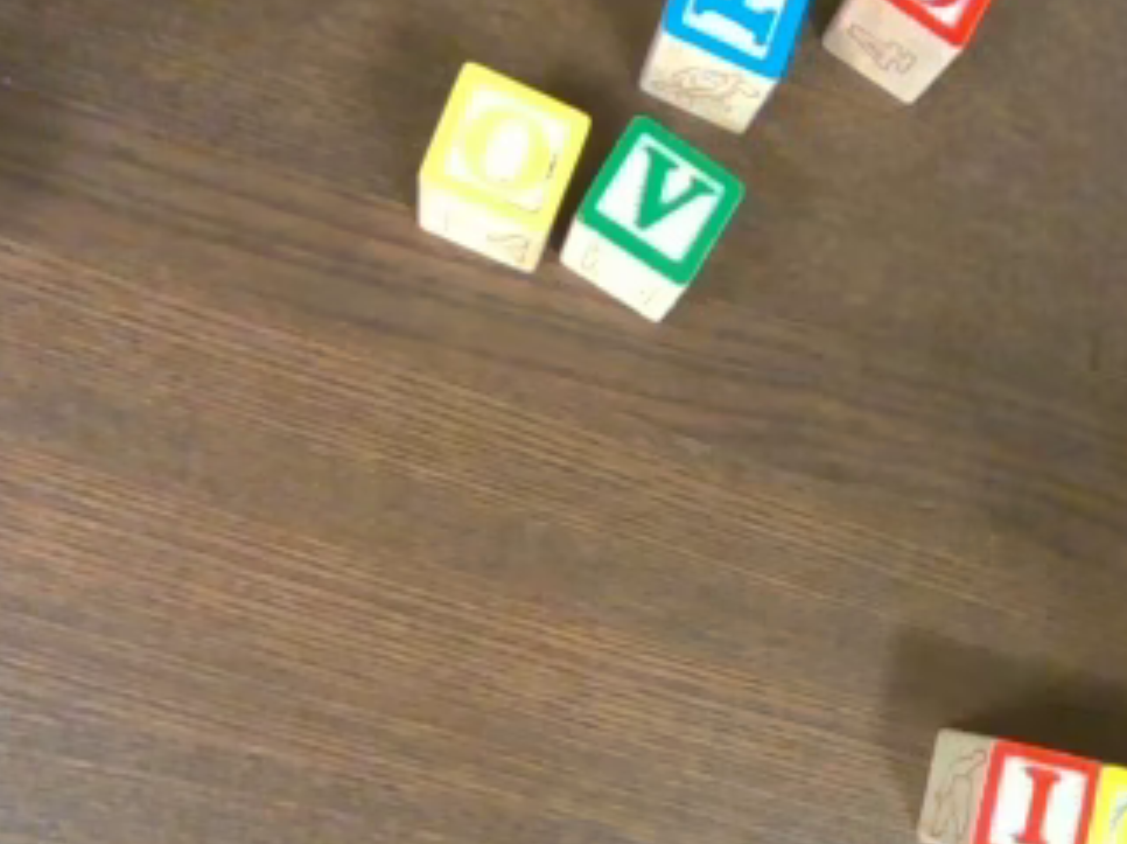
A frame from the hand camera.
- The small cube at <512, 134> width?
1) 0.7 inches 2) 0.3 inches 3) 1.1 inches 4) 0.5 inches
- 3
